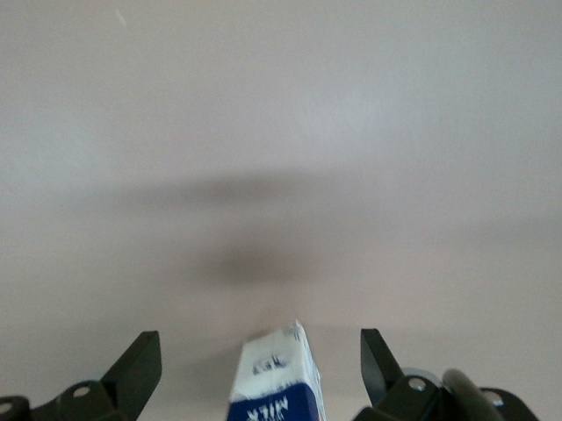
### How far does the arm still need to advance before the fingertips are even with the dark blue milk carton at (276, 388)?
Around 11.4 cm to go.

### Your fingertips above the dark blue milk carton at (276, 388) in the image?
Yes.

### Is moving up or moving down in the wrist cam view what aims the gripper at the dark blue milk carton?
Down, toward the dark blue milk carton.

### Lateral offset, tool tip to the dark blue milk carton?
0.6 cm to the right, roughly.

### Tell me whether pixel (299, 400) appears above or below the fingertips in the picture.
In the picture, pixel (299, 400) is below the fingertips.

